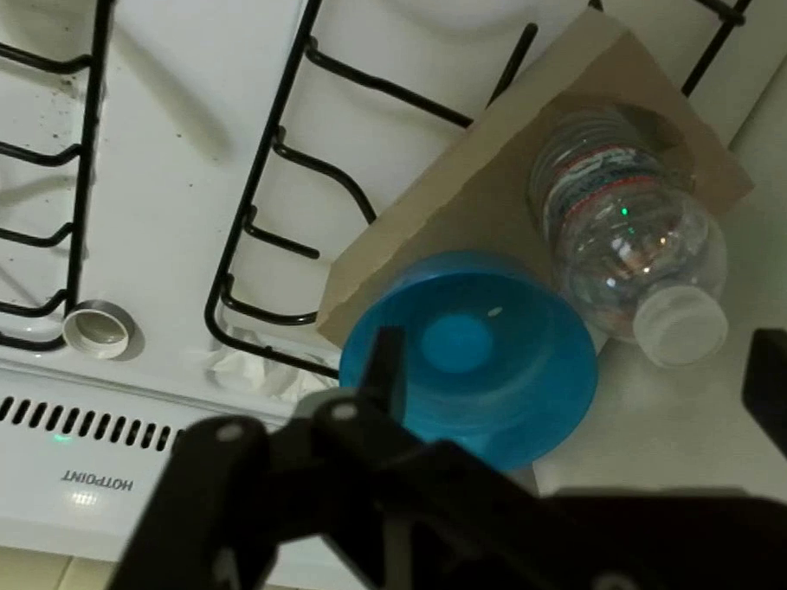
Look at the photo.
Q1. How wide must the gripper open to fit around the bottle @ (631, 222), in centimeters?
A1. 6.5 cm

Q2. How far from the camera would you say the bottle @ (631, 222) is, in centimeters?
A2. 24.4 cm

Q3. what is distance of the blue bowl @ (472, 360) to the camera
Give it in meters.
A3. 0.346 m

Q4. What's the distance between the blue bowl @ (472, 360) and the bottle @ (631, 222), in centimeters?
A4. 13.4 cm

